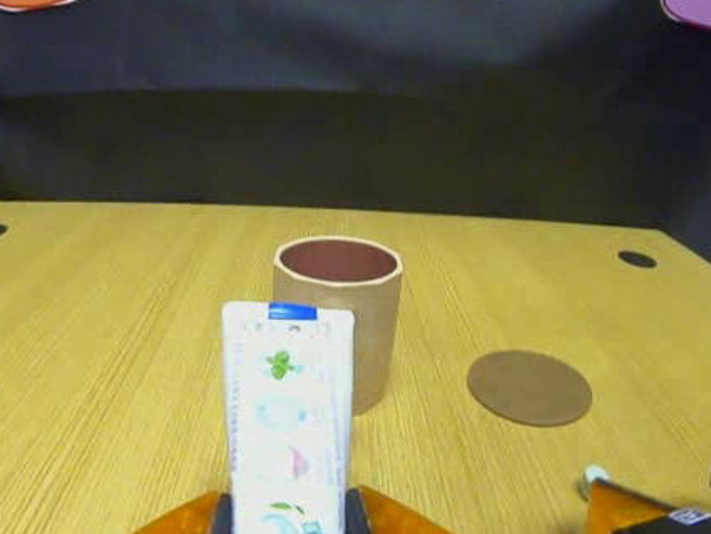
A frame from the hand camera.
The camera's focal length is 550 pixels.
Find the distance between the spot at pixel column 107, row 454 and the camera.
That's 9.7 inches.
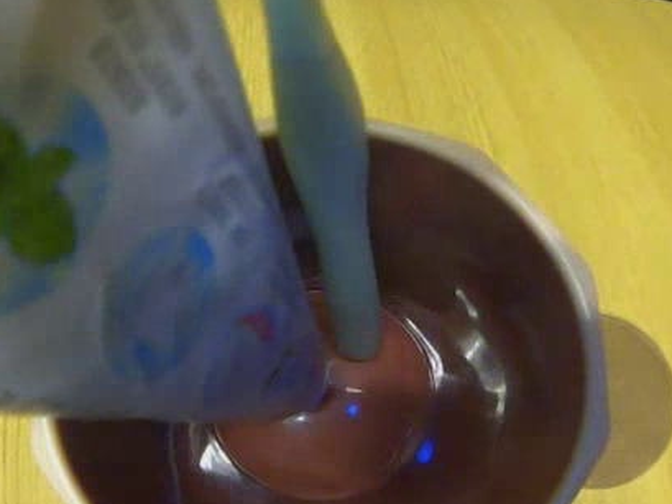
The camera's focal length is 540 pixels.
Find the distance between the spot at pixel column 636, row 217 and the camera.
That's 13.1 inches.
